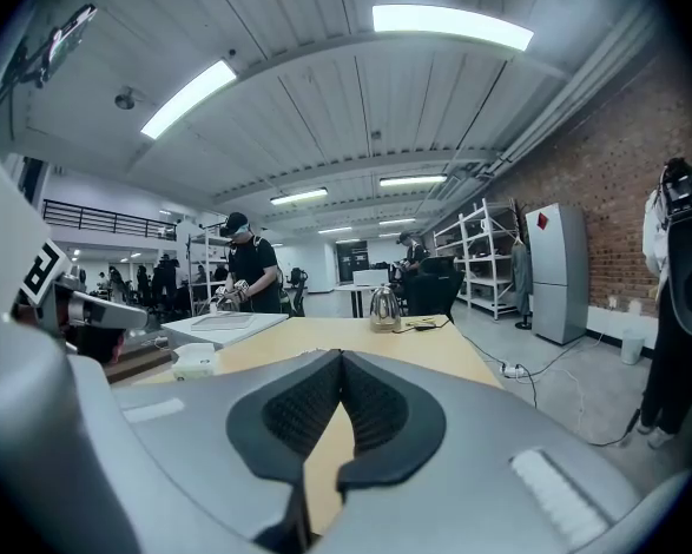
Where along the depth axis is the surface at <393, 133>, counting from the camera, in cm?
198.5
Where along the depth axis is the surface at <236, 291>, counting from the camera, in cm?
121.9
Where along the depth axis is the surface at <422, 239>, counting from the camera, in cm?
516.8
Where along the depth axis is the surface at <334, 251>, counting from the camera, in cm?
571.1
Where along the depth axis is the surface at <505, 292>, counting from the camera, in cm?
248.7
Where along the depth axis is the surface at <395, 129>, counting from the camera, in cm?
189.0
